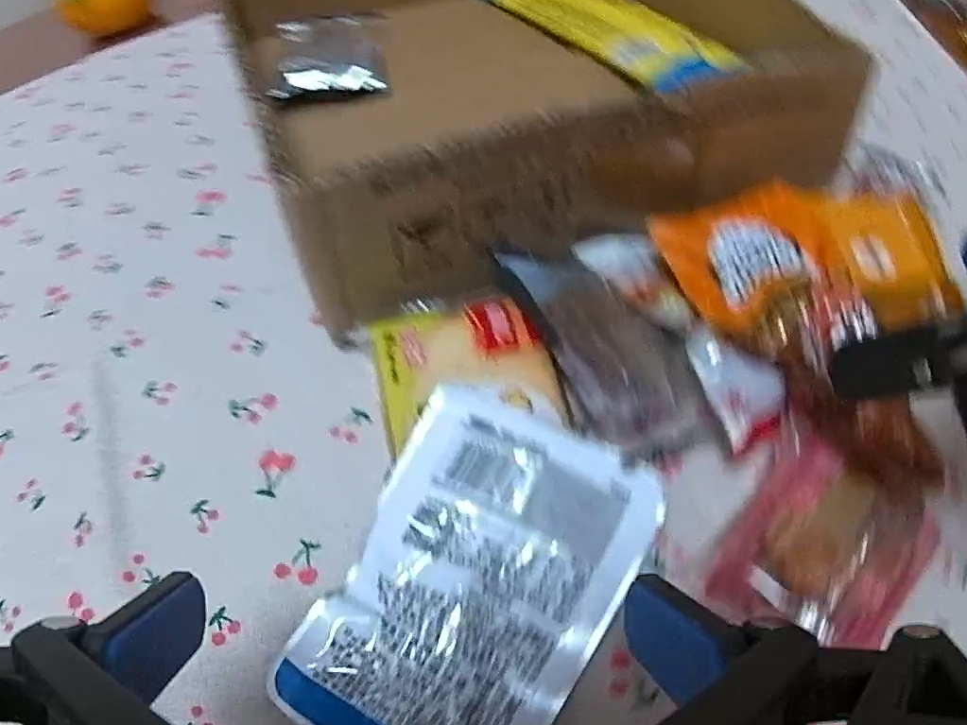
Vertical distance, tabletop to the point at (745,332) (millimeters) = 24
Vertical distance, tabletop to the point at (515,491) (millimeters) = 22
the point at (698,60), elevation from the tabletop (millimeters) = 34
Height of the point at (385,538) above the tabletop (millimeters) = 18
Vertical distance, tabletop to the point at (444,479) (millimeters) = 21
